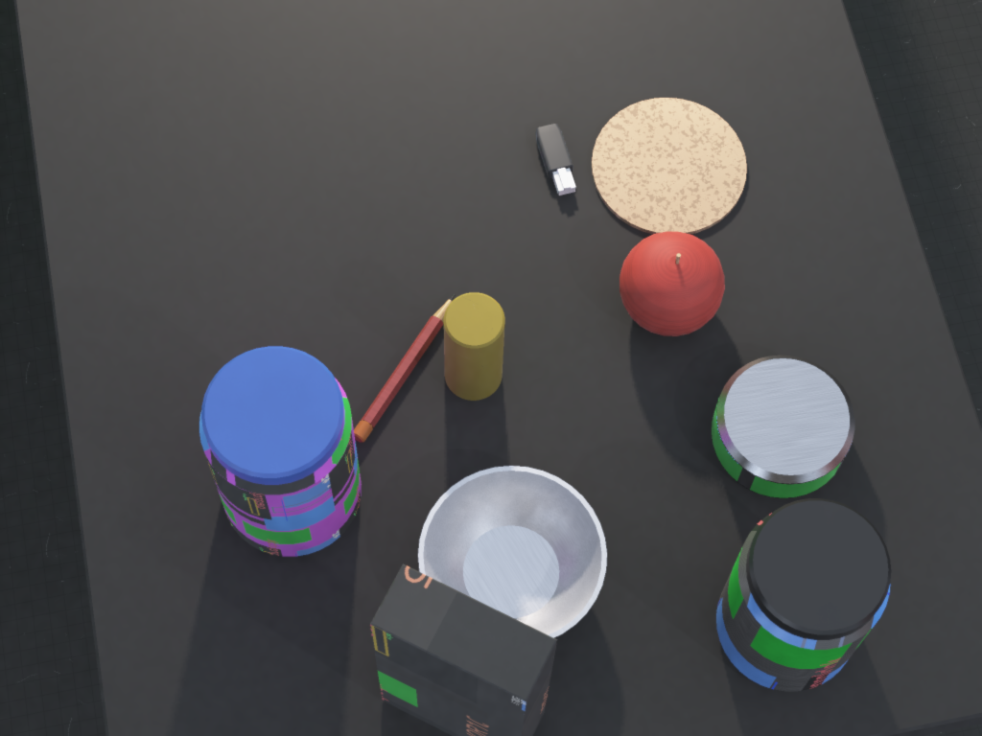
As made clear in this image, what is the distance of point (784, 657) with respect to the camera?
106.3 centimetres

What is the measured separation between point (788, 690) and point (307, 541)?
299 mm

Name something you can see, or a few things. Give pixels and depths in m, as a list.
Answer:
- bowl (517, 546): 1.161 m
- jar (282, 450): 1.038 m

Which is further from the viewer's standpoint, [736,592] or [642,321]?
[642,321]

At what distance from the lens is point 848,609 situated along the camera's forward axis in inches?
40.34

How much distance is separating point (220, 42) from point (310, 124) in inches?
3.55

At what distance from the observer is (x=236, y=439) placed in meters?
1.04

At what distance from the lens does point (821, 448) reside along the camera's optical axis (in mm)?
1156

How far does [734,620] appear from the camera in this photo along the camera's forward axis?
108.5 cm

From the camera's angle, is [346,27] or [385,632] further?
[346,27]

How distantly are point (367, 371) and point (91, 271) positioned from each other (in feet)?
0.64

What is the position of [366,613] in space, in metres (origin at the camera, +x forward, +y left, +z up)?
(1.147, 0.075, -0.148)

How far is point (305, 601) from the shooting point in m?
1.15

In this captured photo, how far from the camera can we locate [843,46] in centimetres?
130.9

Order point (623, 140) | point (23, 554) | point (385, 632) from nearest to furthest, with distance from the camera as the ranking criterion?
point (385, 632)
point (623, 140)
point (23, 554)

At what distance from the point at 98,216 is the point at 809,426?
481mm

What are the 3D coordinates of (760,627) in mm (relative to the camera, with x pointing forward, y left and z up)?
(1044, -148, -143)

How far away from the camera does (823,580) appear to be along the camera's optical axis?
3.382 feet
